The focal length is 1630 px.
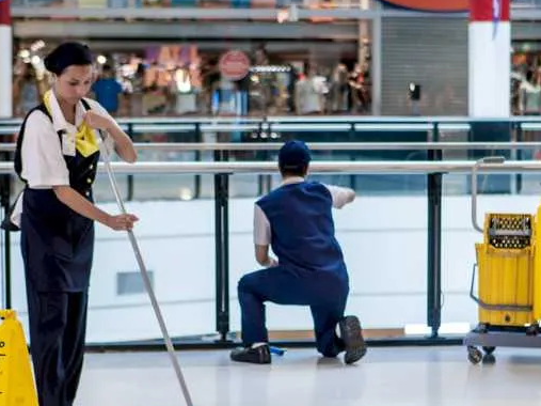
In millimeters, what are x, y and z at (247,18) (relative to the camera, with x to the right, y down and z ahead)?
(-381, -2989, 26474)

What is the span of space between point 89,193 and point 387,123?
12.7 m

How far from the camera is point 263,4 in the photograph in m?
26.5

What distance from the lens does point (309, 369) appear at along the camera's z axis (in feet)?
25.4

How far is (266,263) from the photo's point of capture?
7898mm

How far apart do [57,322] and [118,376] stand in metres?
1.58

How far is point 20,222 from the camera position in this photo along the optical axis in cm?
614

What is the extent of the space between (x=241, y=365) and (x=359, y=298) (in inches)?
53.0

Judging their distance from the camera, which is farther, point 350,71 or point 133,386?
point 350,71

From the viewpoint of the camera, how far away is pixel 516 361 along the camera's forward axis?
794 cm

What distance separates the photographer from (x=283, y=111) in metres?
26.3

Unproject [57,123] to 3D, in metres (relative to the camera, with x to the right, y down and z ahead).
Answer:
(-0.77, -0.29, 5.91)

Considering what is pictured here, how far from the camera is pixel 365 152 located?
53.7ft

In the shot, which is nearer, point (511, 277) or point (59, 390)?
point (59, 390)

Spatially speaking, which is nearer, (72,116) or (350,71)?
(72,116)

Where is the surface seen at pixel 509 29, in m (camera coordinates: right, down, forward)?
(3.51, -2.55, 23.87)

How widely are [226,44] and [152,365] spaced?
19.0 m

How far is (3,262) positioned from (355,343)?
191 centimetres

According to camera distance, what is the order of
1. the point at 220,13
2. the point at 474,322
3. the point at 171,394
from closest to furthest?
the point at 171,394
the point at 474,322
the point at 220,13

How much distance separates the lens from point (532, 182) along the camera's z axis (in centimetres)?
1131

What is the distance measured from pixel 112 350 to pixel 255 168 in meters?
1.19

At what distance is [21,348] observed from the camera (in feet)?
18.3

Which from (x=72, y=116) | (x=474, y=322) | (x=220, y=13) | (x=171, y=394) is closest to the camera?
(x=72, y=116)
